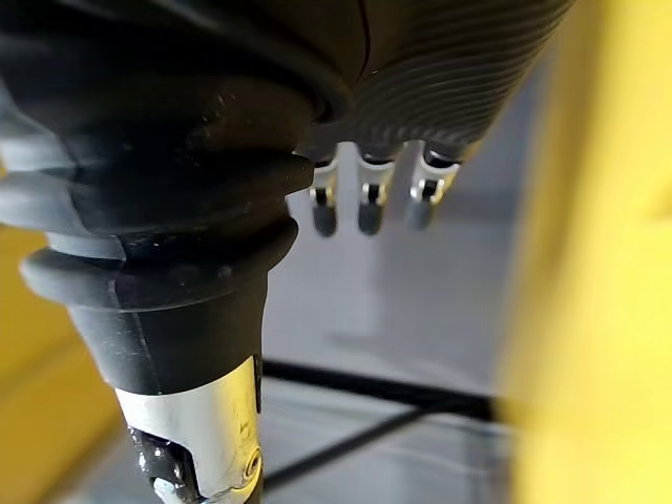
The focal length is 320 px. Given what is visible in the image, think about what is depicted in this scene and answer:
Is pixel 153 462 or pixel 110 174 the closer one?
pixel 110 174

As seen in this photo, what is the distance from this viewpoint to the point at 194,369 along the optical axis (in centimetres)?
7.3

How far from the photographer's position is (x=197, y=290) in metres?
0.06

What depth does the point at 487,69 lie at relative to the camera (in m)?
0.07

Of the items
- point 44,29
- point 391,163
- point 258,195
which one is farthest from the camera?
point 391,163

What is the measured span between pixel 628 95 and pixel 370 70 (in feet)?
0.64

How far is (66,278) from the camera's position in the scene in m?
0.06

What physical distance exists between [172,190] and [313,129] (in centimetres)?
4.4

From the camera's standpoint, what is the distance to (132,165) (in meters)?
0.05

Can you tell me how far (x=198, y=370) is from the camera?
2.93 inches

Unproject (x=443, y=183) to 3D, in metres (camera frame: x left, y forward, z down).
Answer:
(-0.055, 0.153, -0.040)

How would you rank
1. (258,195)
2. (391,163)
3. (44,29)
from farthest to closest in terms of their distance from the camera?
(391,163), (258,195), (44,29)

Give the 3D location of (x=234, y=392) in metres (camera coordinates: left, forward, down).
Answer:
(0.025, 0.084, 0.033)

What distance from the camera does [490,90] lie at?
0.235 ft

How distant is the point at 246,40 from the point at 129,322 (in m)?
0.06

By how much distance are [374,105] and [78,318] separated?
0.08m

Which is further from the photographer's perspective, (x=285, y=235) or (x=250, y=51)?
(x=285, y=235)

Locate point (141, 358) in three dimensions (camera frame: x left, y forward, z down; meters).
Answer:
(0.040, 0.068, 0.020)

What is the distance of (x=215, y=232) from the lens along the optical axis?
0.06 meters

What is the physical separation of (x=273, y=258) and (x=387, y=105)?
45 mm

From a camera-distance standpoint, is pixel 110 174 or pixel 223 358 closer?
pixel 110 174

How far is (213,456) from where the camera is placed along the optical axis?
8.5cm
